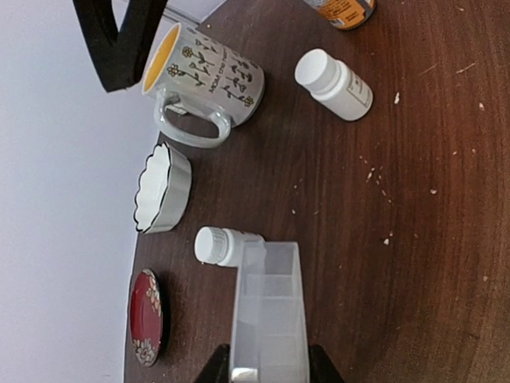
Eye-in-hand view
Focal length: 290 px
To bring the red plate near <145, 318> over to the yellow-lined mug near <198, 77>, does the robot need to move it down or up in the image? -> up
In camera-relative terms, what left/right, up/down and forward/back movement carries the red plate near <145, 318> to the position of the white bottle near <331, 82>? I need it in millimetres. -> right: 244 mm, up: 269 mm and back: 256 mm
To back the gripper away from the yellow-lined mug near <198, 77> along the image's horizontal axis, should it move left or right? -> right
relative to the camera, is the yellow-lined mug near <198, 77> farther or closer than the white bottle near <331, 82>? -> farther
